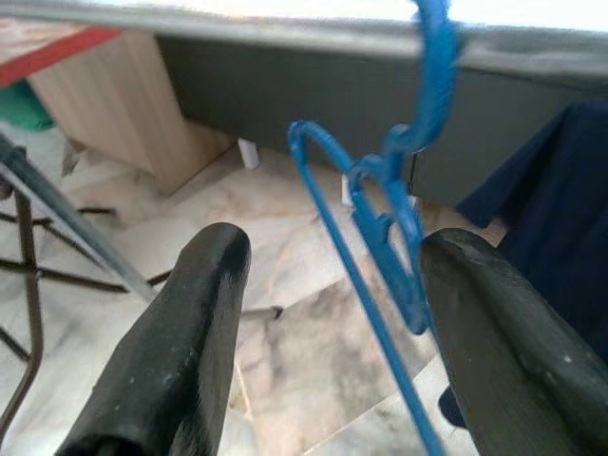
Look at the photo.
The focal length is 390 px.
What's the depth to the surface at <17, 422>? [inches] 33.3in
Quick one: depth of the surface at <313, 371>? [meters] 0.879m
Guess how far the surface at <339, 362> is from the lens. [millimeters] 890mm
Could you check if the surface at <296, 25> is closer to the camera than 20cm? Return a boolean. true
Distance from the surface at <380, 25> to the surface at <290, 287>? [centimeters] 95.9cm
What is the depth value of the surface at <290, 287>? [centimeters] 103.3cm
